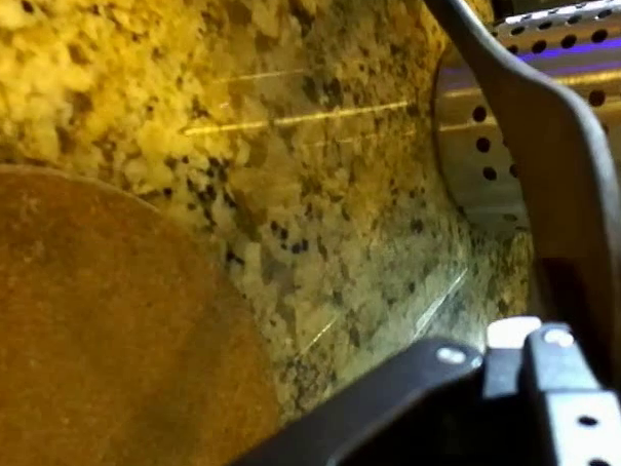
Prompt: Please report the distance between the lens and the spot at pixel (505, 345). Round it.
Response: It's 5in away.

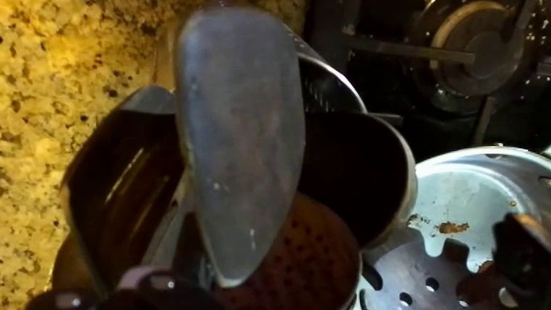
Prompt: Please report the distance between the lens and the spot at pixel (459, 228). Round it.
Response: It's 20in away.

